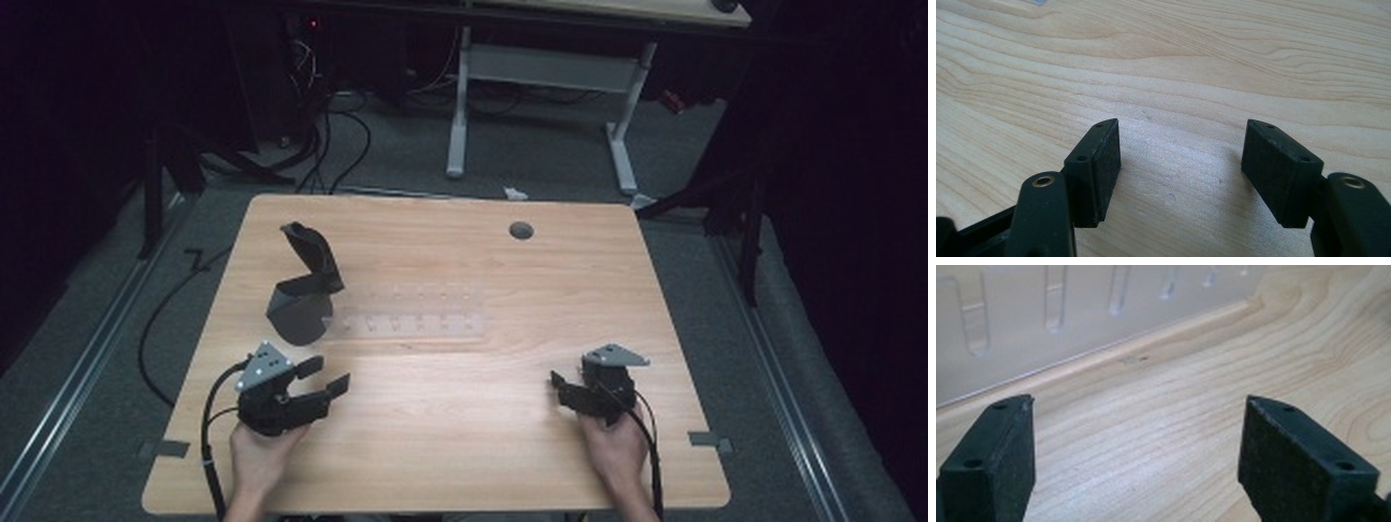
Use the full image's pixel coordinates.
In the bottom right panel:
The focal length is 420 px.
Input: What depth would a depth sensor at the camera report for point (956,268)?
A. 349mm
B. 214mm
Output: B.
Input: For my depth test, please say which of point (1054,273) and point (1322,455) is the farther object.
A. point (1054,273)
B. point (1322,455)
Output: A.
Input: Work out how far the rack located at (1076,289) is from the camera's viewpoint.
A. 190mm
B. 288mm
C. 82mm
D. 125mm
Output: A.
Input: how much deeper in the frame is point (1217,320) than point (963,430)
A. 68mm
B. 225mm
C. 123mm
D. 37mm
Output: C.
